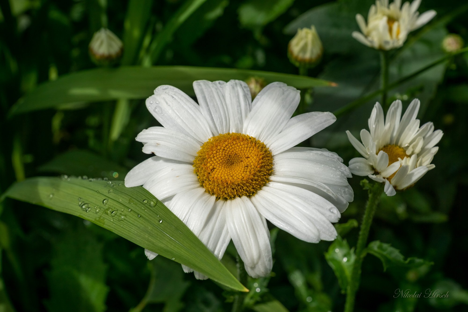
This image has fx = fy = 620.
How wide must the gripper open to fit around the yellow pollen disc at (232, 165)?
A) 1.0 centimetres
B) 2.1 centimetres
B)
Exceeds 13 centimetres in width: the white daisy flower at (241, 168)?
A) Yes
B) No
B)
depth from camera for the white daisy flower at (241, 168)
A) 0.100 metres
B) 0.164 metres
B)
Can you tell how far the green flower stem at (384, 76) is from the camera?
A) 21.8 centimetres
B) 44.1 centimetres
A)
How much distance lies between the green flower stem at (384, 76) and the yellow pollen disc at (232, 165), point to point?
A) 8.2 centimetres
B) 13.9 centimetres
A)
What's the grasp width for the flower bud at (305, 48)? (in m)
0.012 metres
